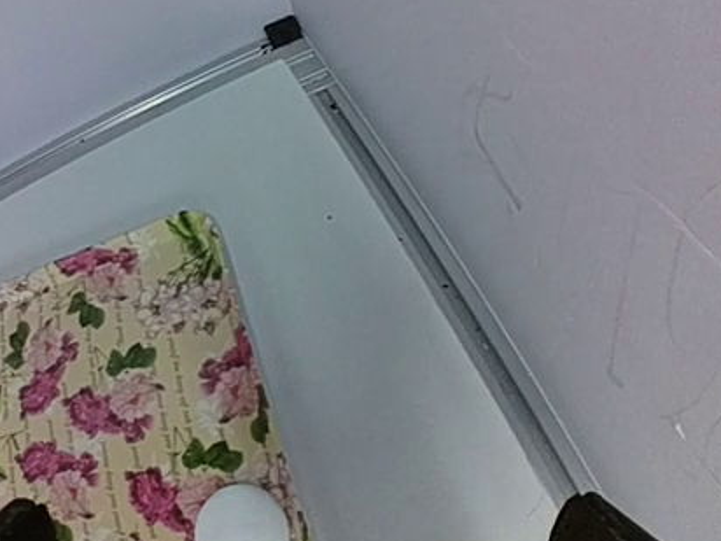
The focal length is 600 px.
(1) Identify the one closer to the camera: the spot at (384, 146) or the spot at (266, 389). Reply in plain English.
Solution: Should be the spot at (266, 389).
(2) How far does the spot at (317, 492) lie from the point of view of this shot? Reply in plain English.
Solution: Depth: 12.7in.
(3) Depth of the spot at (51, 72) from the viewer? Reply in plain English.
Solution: About 17.1in.
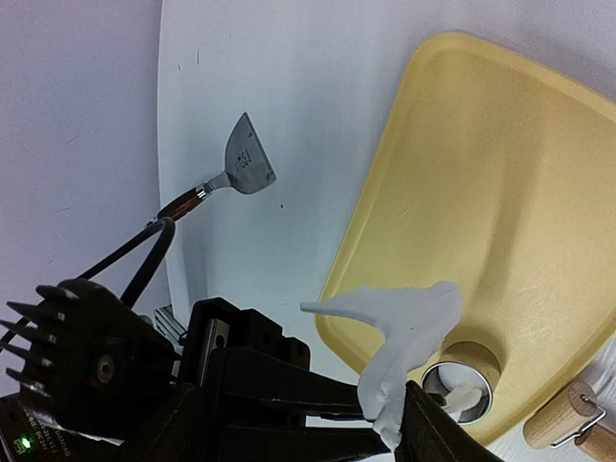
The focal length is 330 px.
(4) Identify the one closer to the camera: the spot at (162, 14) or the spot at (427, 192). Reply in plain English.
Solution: Should be the spot at (427, 192).
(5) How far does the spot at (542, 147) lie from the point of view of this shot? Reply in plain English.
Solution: Depth: 6.6in.
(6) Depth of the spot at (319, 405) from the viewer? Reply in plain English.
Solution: About 4.2in.
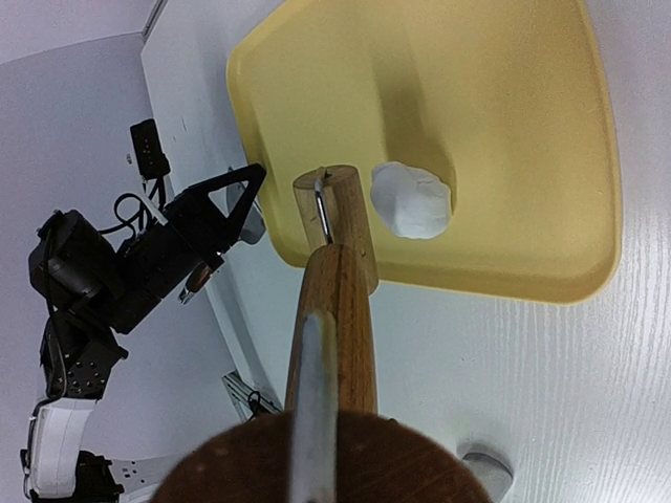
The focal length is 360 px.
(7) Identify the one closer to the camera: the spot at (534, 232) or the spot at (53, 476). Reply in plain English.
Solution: Should be the spot at (534, 232).
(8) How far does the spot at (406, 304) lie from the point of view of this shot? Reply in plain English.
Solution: Depth: 10.6in.
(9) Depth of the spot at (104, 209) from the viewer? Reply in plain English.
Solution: About 22.3in.
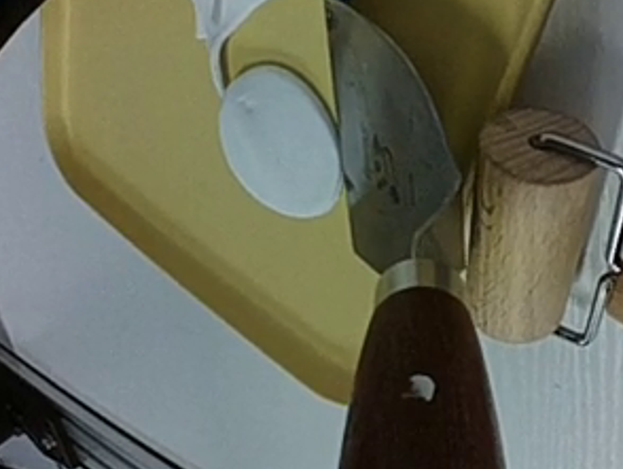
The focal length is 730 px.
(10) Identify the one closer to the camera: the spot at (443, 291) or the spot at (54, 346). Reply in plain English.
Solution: Should be the spot at (443, 291).
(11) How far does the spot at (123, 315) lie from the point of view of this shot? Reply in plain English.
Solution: Depth: 16.5in.
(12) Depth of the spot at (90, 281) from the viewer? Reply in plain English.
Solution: About 16.9in.
